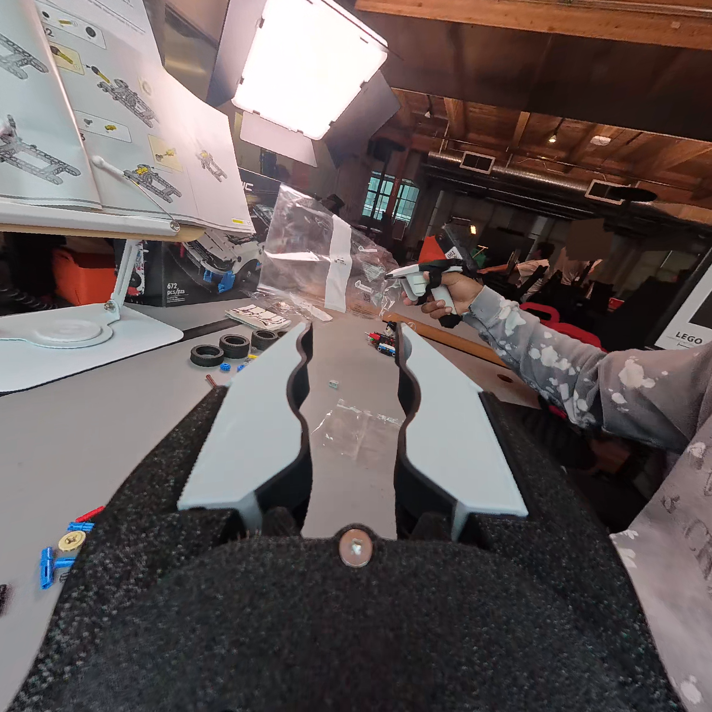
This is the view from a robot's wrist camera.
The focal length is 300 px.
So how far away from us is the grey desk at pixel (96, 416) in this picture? about 29.2 cm
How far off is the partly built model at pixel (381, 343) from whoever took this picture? about 62.6 cm
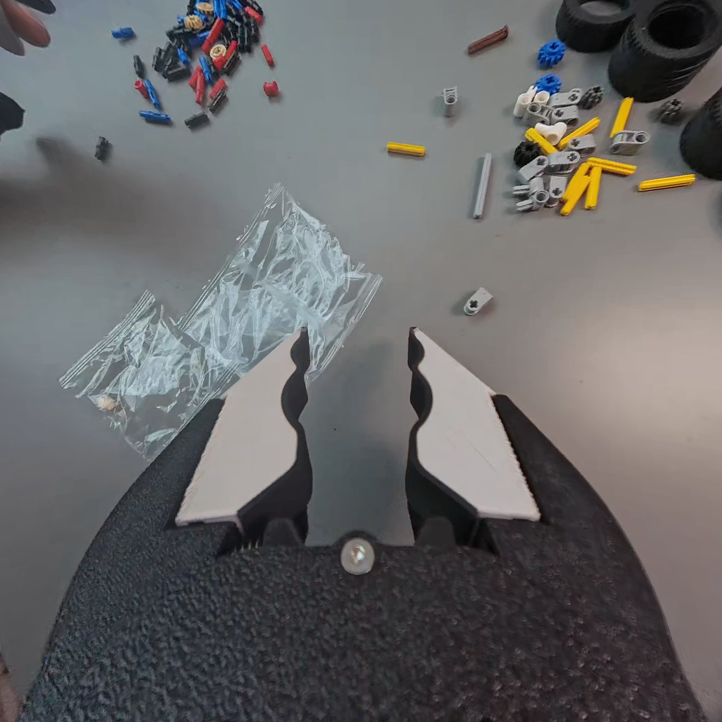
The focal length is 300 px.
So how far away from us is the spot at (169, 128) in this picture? about 22.4 cm
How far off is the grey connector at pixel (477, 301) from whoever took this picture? about 16.2 cm
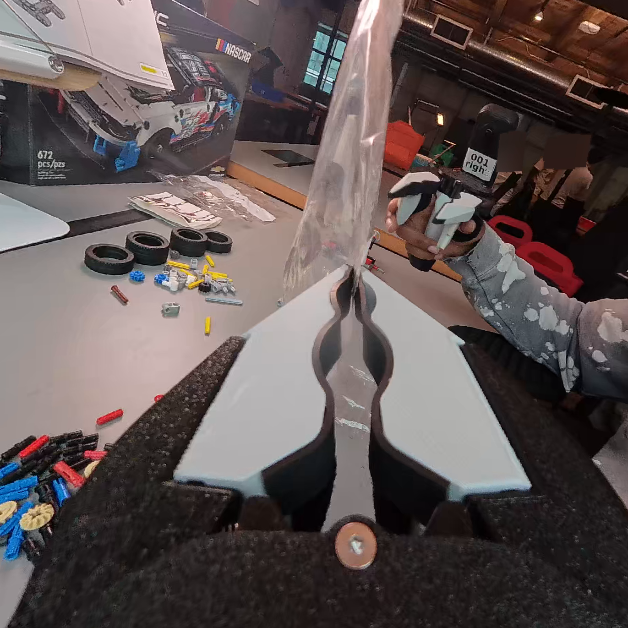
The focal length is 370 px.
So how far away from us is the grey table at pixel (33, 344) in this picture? about 29.7 cm
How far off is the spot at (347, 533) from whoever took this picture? about 5.4 cm
